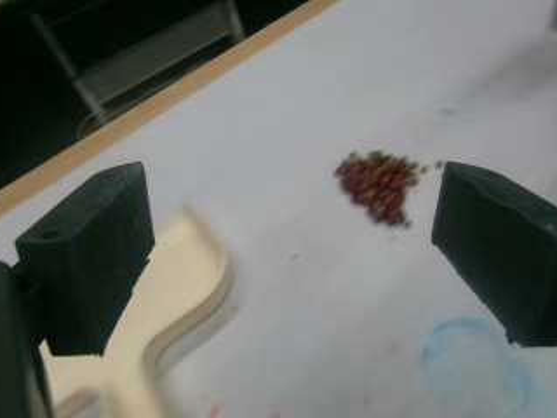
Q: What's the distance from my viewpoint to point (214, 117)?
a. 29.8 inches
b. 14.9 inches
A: b
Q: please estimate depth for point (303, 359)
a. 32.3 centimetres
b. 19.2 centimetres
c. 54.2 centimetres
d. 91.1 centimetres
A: b
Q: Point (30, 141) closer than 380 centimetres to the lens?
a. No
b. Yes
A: b
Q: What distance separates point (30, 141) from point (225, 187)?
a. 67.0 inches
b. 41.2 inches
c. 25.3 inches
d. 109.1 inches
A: a
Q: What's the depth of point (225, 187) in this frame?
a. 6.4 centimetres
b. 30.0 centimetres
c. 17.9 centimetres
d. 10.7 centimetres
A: b
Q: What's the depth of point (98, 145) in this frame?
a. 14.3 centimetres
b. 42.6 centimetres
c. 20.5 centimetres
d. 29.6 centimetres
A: b
